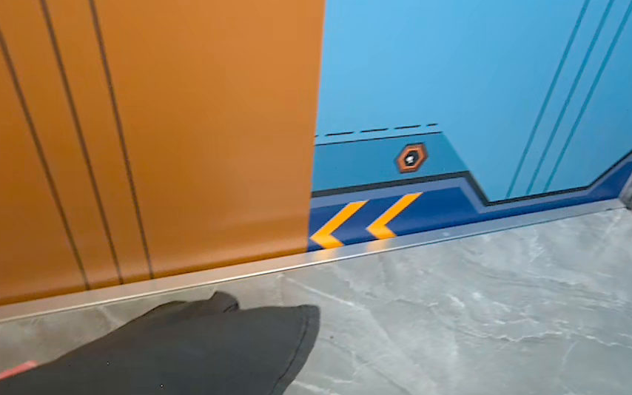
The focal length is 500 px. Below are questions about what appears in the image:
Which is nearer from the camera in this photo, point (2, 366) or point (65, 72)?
point (65, 72)

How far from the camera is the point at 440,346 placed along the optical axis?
565 mm

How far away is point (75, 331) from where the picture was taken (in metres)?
0.548

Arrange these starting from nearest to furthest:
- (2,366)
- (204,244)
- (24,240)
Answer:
(2,366), (24,240), (204,244)

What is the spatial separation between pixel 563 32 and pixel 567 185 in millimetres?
270

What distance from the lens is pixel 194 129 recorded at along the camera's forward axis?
538mm

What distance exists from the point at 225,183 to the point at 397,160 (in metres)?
0.219

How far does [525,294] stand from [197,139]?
1.472 feet

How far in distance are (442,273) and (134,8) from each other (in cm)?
44.9

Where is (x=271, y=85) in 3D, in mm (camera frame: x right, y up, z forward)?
(-44, 104, 535)

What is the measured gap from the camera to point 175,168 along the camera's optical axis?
1.829 ft

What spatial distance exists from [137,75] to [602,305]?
2.017 feet

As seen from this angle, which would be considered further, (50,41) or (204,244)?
(204,244)

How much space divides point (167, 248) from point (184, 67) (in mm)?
220

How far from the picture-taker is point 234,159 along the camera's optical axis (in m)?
0.573

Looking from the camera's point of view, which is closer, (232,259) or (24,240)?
(24,240)

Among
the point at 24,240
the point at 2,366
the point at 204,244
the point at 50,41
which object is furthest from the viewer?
the point at 204,244

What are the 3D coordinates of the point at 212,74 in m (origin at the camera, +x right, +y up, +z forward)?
(-0.098, 0.108, 0.510)

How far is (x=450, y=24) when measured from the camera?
1.819 feet

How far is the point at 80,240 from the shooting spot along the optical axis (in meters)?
0.576

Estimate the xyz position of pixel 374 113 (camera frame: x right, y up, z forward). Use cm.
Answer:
(7.0, 8.8, 59.2)

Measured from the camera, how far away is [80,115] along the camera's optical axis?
0.496 m

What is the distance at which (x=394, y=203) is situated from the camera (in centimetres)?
69.2
